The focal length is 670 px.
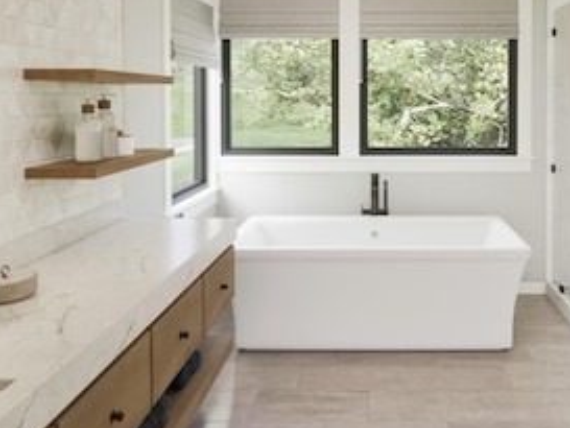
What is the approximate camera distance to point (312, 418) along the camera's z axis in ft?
10.1

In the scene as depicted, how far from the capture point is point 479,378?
3.35 m

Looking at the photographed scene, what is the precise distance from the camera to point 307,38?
4.68m

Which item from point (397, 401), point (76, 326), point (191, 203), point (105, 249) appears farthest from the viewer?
point (191, 203)

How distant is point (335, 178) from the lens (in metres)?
4.78

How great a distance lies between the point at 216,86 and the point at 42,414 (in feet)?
11.8

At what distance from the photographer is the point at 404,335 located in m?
3.70

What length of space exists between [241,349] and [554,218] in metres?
2.34

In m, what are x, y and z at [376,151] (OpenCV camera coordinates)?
(0.67, -0.45, 4.75)

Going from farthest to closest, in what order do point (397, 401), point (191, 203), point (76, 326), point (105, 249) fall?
1. point (191, 203)
2. point (397, 401)
3. point (105, 249)
4. point (76, 326)

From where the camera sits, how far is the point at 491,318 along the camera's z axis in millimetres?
3608

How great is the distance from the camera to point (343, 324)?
12.3 feet

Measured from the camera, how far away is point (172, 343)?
2.23 metres

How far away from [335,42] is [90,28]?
222cm

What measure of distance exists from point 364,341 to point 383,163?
4.71 ft

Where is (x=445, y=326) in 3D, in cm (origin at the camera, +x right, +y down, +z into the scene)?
(89, 61, 365)

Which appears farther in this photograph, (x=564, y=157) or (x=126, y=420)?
(x=564, y=157)

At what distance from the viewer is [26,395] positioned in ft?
4.38

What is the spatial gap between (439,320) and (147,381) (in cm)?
205

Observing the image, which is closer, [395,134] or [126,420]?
[126,420]

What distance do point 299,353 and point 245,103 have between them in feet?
6.38

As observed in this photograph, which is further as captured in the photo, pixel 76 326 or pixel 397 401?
pixel 397 401

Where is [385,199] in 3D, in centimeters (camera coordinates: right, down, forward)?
(71, -11, 467)
